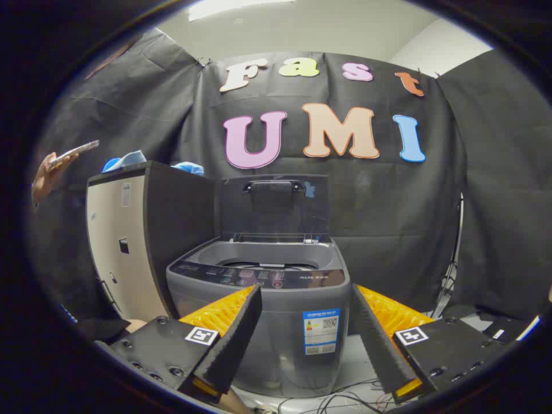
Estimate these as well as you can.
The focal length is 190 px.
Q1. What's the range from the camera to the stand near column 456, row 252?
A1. 63.1 cm

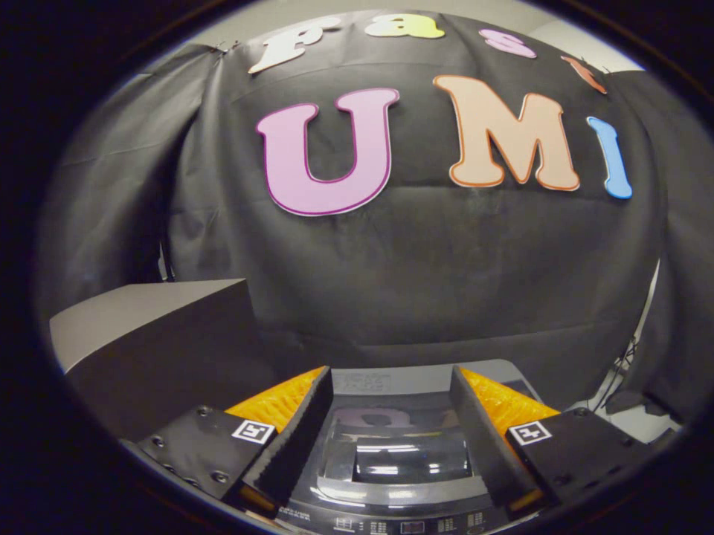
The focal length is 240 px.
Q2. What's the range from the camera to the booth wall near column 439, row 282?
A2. 45.1 cm

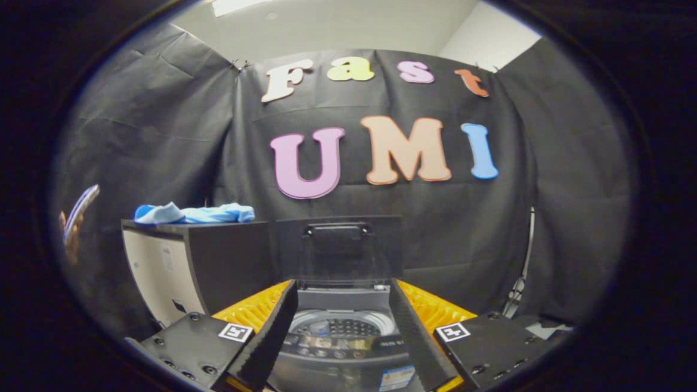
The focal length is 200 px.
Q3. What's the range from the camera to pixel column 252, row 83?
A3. 77.5 cm

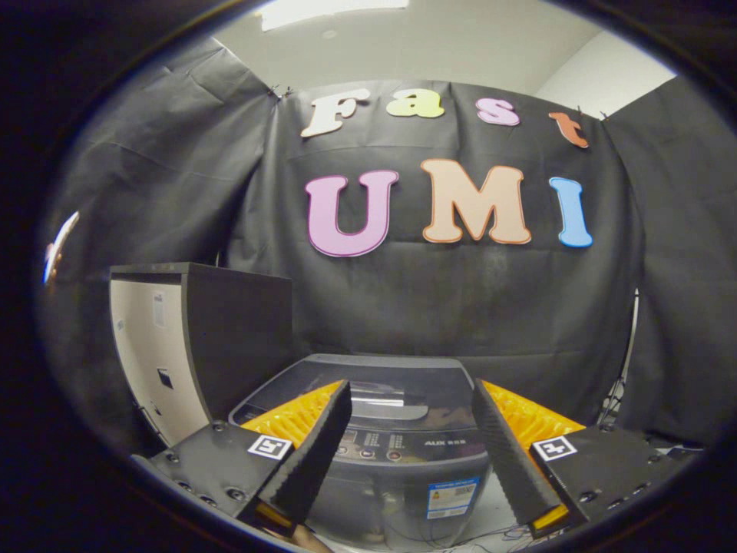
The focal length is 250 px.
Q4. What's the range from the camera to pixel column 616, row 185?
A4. 54.8 cm

